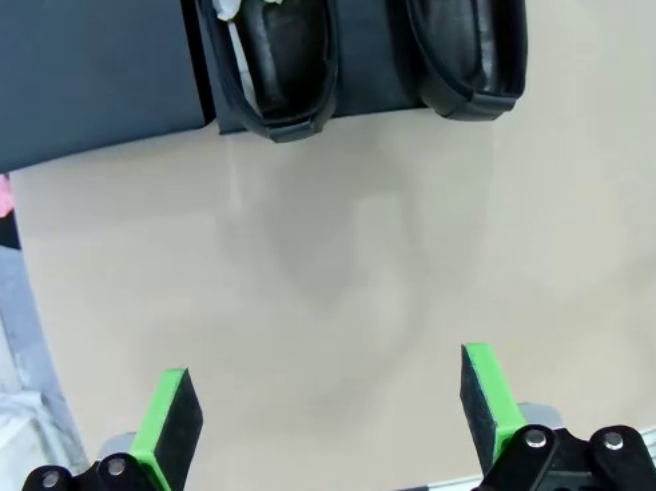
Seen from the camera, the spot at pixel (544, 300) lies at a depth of 42.2 centimetres.
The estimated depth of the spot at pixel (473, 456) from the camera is 45.8 centimetres.
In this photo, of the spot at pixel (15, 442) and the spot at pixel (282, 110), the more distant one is the spot at pixel (15, 442).
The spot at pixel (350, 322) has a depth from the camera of 42.8 centimetres.
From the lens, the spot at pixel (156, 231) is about 41.3 centimetres away.
